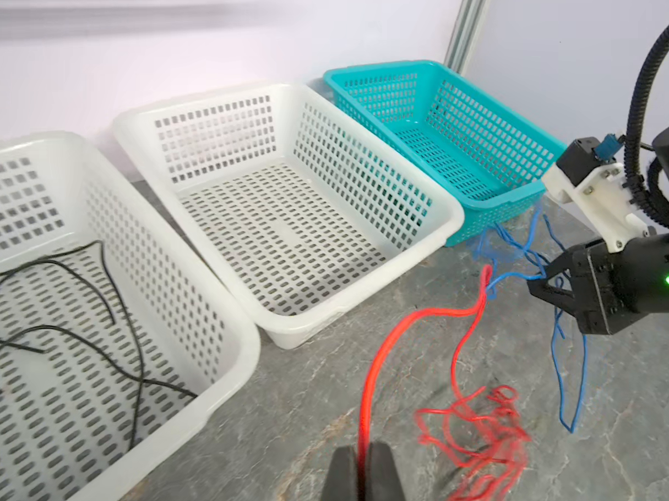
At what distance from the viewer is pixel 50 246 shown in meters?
0.431

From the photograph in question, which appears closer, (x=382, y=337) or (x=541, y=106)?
(x=382, y=337)

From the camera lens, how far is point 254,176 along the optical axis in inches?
21.97

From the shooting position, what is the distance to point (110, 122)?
50.6 cm

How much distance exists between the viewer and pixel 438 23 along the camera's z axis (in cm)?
71.2

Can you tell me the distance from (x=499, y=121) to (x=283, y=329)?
526 mm

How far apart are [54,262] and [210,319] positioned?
9.09 inches

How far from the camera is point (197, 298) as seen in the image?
31.1 cm

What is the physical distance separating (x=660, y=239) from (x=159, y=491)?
16.55 inches

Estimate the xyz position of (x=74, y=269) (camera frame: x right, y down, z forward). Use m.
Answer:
(-0.279, 0.019, 0.415)

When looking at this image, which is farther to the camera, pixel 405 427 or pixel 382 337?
pixel 382 337

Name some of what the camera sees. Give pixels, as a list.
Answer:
- red cable (369, 384)
- black cable (140, 384)

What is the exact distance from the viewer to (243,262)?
45.0cm

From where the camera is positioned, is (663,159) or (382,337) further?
(382,337)

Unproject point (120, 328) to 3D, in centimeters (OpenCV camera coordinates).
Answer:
(-20.9, 7.2, 37.6)

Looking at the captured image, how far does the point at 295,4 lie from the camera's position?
548 millimetres

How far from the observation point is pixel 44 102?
0.456 metres

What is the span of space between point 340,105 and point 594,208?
0.388m
